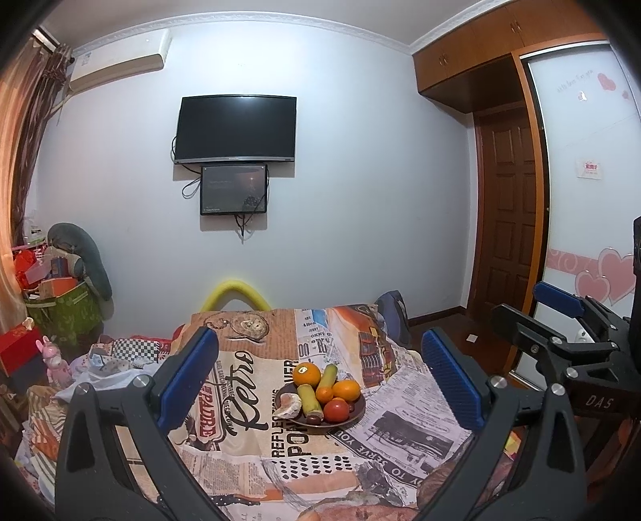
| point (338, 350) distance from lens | 68 centimeters |
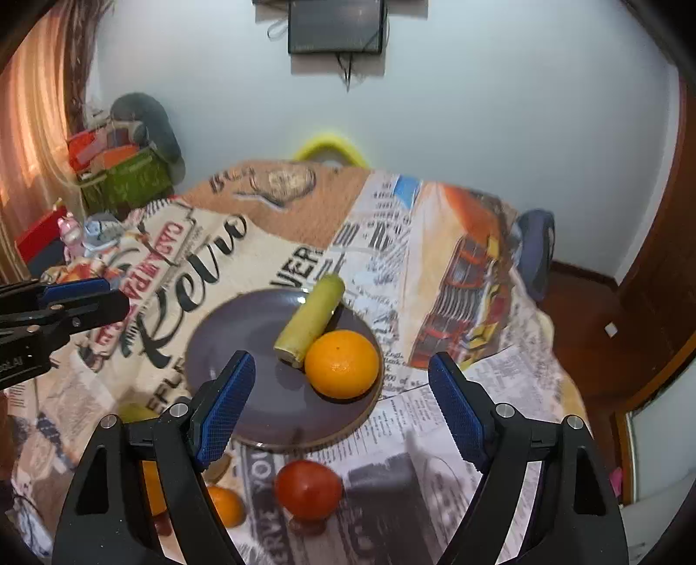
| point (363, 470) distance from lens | 19 centimeters |
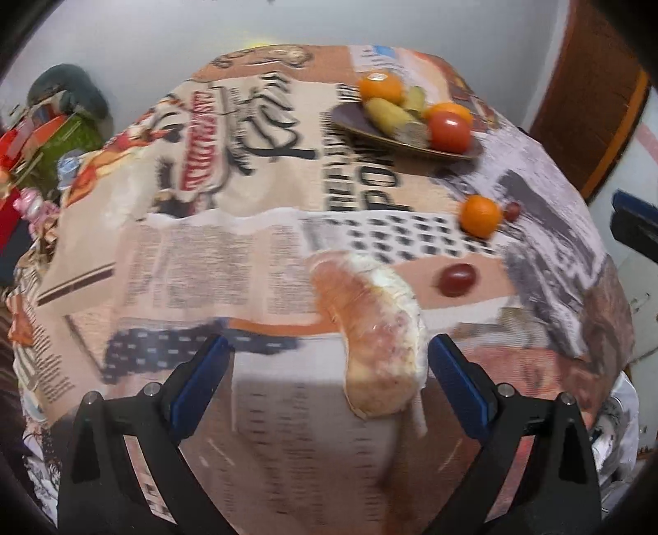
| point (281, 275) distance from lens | 16 centimeters |
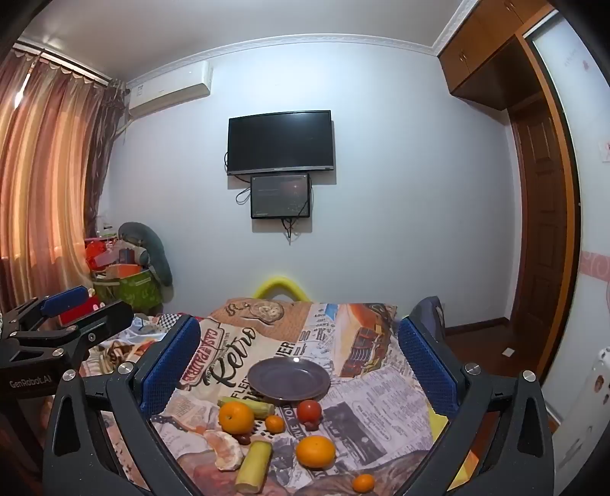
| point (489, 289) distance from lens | 154 centimeters |
